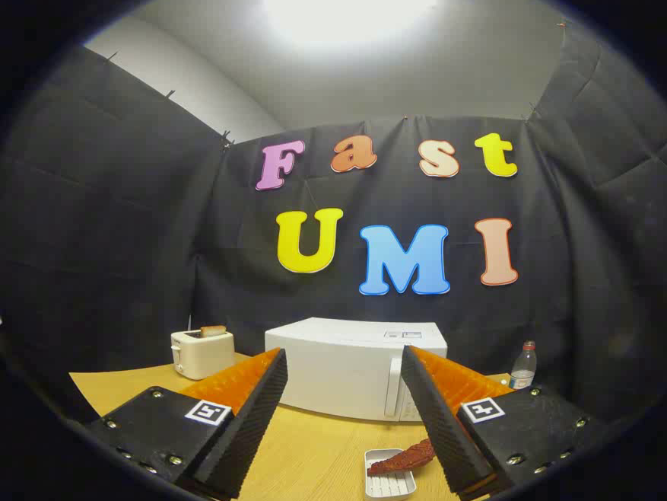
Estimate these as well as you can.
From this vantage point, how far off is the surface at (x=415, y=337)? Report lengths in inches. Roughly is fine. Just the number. 19
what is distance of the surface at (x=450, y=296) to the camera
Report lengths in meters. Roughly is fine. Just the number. 0.81
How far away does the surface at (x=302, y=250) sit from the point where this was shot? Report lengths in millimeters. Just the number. 1039
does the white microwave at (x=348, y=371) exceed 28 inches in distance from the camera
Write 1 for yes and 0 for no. 0
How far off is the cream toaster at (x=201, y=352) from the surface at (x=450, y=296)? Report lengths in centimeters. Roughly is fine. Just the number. 84
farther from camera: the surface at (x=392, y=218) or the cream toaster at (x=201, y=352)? surface at (x=392, y=218)
